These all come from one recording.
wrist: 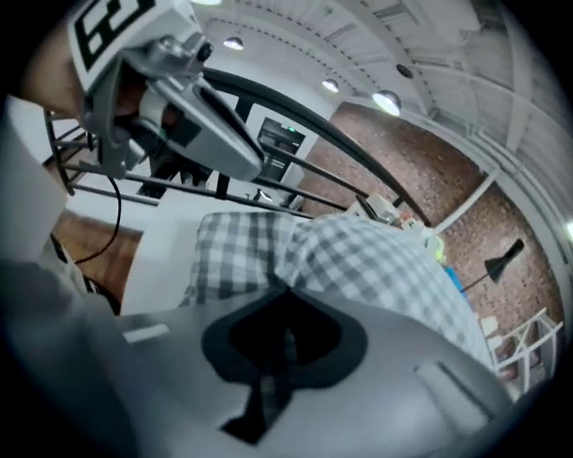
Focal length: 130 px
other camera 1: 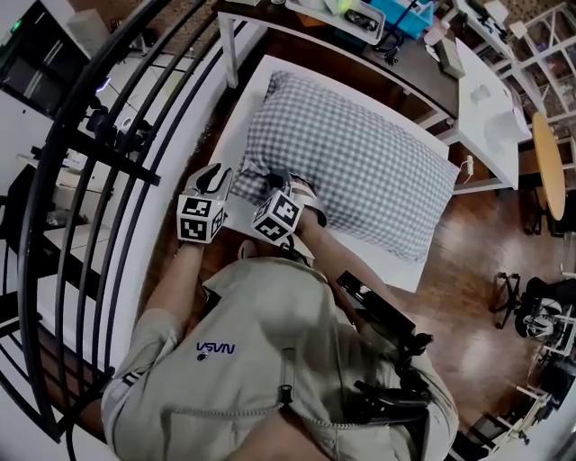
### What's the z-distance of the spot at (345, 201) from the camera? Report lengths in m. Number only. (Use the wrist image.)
3.53

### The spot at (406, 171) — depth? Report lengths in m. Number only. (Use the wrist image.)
2.22

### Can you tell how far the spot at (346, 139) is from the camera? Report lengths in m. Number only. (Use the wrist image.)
0.58

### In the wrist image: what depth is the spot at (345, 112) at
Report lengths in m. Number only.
4.16

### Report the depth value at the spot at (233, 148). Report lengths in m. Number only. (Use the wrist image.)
0.08

